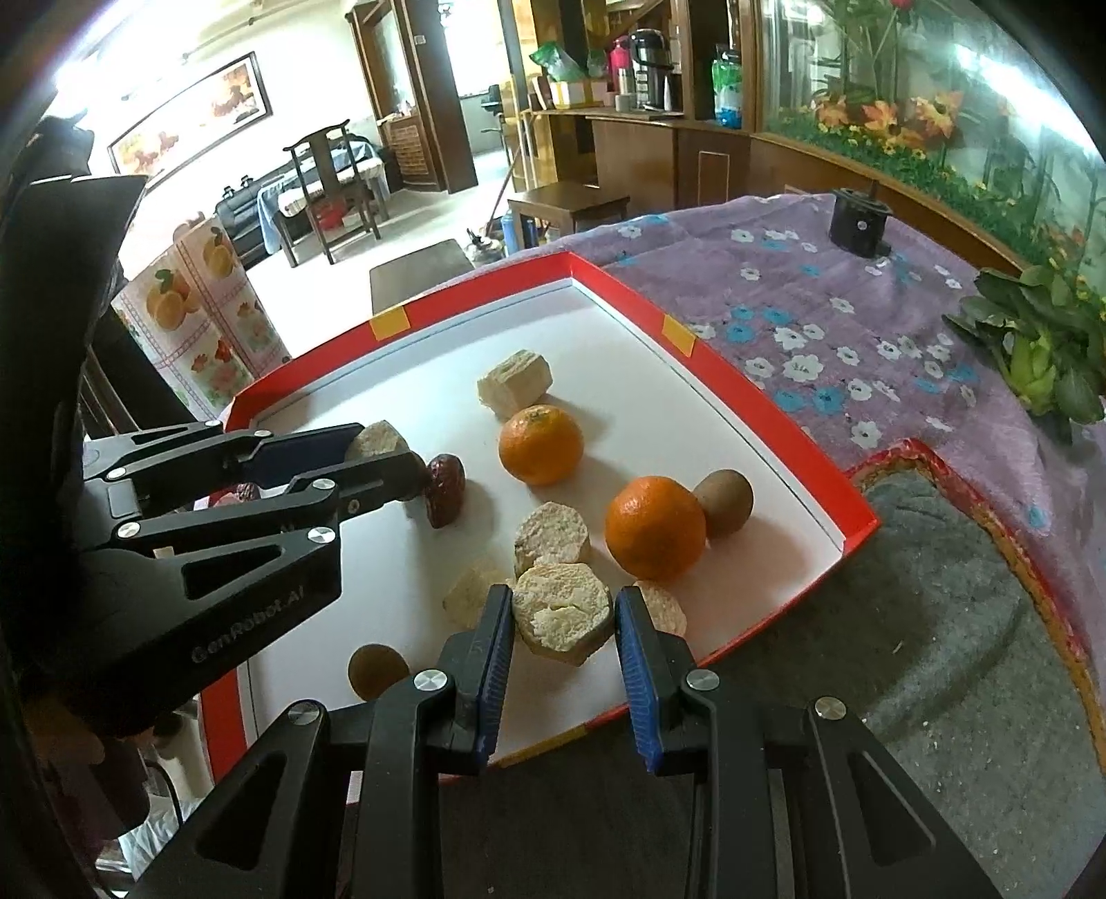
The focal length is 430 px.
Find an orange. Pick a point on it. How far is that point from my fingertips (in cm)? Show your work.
Where the fingertips would meet: pixel (561, 609), depth ≈ 12.9 cm
Orange: pixel (654, 529), depth ≈ 12.9 cm
Ahead = object depth - fingertip depth = 12.9 - 12.9 = 0.0 cm
Right of the fingertips ≈ 2.9 cm
Down from the fingertips ≈ -2.5 cm
Total distance = √(ahead² + right² + down²) = √(0.0² + 2.9² + (-2.5)²) = 3.8 cm
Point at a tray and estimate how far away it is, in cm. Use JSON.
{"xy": [658, 404], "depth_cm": 20.1}
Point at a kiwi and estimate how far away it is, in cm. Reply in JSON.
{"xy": [378, 666], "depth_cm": 12.3}
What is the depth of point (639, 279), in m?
0.283
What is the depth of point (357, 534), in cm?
17.6
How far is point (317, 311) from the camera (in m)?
1.898
